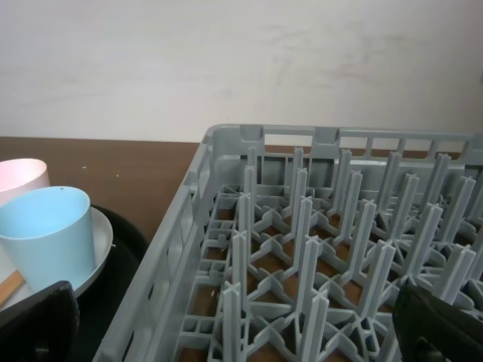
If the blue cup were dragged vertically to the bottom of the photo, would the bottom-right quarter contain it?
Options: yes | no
no
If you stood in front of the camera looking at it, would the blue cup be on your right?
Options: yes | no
yes
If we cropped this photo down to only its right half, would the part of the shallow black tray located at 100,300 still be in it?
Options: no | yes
no
